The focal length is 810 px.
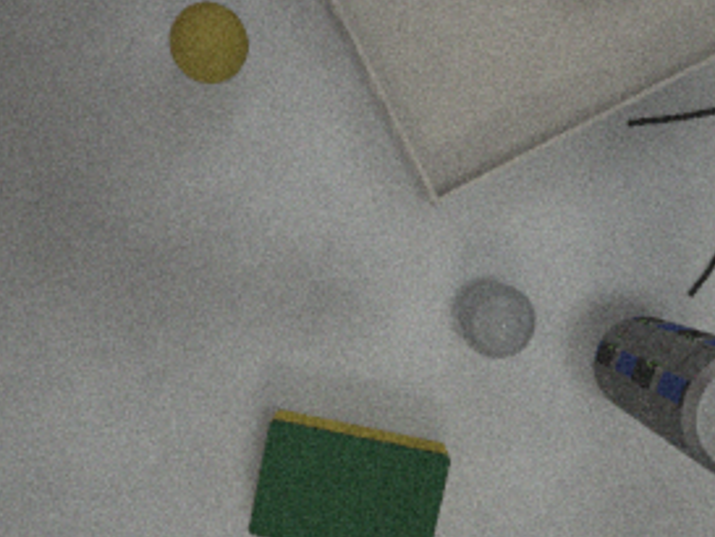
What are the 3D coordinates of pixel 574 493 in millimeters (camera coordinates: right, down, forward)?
(122, 126, 444)

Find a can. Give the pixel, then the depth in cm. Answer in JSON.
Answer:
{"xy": [708, 396], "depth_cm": 30.6}

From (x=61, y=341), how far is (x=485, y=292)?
0.766 ft

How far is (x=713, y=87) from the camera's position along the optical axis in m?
0.434

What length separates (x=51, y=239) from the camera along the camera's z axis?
0.444 metres

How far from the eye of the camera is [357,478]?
1.360 feet

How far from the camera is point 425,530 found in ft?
1.361

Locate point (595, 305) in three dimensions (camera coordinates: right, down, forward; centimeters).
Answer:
(13.1, 2.0, 43.9)

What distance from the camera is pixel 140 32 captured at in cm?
43.8

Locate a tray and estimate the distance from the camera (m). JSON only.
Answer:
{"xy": [543, 22], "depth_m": 0.431}

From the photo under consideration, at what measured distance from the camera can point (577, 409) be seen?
0.442 meters

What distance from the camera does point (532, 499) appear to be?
1.459 feet

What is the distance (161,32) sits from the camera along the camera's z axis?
438 millimetres

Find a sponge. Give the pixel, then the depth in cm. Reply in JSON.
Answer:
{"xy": [349, 488], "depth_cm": 41.5}

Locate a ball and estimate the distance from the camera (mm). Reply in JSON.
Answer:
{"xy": [498, 320], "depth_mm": 401}
